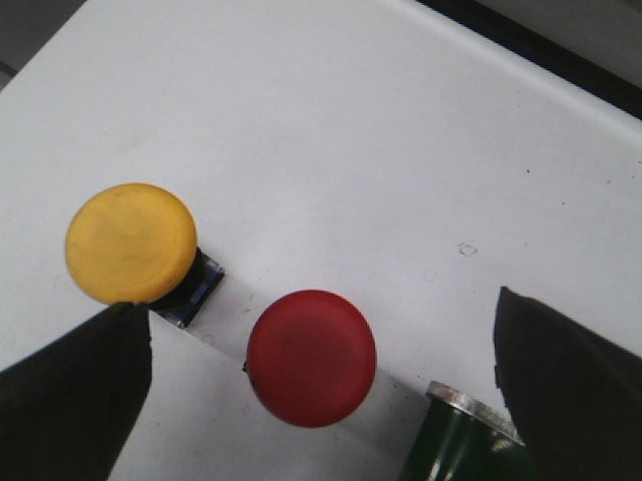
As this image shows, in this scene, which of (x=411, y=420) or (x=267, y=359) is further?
(x=411, y=420)

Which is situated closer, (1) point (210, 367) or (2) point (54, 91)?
(1) point (210, 367)

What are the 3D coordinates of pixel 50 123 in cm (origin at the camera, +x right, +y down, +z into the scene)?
(-12.9, -4.5, 23.6)

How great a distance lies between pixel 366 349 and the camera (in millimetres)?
146

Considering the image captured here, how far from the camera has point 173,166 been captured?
0.235m

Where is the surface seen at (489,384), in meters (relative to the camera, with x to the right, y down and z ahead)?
(0.074, 0.073, 0.219)

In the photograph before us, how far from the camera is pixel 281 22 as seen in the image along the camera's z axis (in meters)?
0.267

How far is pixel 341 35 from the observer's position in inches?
10.58

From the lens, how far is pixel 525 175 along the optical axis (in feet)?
0.830

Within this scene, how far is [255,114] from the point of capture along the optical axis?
0.815 ft

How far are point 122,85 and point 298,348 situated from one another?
0.564ft

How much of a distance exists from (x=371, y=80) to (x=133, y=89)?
121 mm

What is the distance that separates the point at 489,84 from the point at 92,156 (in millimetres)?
206

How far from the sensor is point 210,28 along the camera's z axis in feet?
0.858

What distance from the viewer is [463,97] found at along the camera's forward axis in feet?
0.866

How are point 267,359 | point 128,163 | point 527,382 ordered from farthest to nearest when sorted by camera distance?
point 128,163 > point 267,359 > point 527,382

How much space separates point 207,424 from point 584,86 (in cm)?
25.9

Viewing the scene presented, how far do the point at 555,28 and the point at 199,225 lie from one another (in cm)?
21.0

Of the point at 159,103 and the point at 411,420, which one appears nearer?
the point at 411,420

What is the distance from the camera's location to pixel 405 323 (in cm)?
22.3

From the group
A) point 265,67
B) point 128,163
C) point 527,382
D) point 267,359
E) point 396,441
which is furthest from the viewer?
point 265,67

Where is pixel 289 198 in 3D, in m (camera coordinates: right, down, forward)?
(-0.016, -0.009, 0.236)

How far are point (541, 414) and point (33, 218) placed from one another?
21.7 centimetres
